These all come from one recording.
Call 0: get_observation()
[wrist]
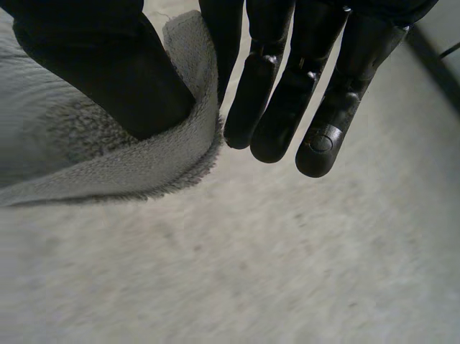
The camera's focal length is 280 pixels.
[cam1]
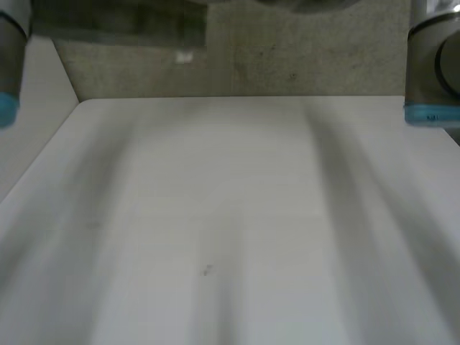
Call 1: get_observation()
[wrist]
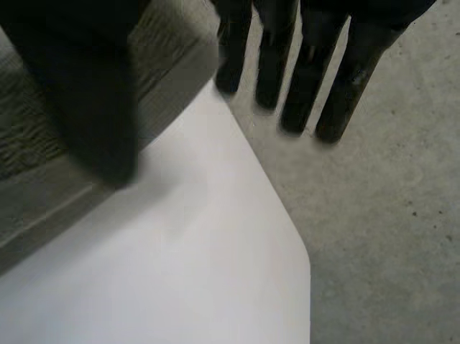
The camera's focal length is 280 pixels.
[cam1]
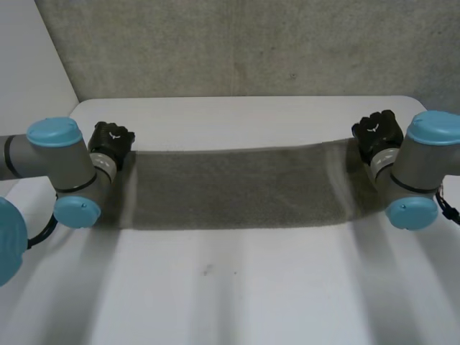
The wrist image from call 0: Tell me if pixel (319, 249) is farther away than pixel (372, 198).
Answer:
no
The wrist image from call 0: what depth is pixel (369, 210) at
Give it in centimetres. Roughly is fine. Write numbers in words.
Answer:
eighty-one centimetres
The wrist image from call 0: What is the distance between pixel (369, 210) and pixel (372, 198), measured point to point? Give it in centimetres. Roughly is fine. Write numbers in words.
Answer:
five centimetres
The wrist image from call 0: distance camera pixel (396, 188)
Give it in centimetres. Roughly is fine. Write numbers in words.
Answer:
eighty-nine centimetres
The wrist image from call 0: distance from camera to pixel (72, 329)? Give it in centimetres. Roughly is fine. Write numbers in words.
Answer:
forty-five centimetres
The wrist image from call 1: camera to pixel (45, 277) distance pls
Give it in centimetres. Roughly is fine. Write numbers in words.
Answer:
thirteen centimetres
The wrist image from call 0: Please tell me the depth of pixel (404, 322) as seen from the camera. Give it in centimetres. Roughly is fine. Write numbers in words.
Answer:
seventy-four centimetres
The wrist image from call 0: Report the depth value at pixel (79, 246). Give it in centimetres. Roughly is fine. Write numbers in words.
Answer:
forty-nine centimetres
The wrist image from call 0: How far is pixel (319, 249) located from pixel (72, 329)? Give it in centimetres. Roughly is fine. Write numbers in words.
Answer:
fifty-four centimetres
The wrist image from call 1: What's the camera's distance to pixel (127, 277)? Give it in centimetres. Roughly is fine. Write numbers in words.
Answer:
seventeen centimetres
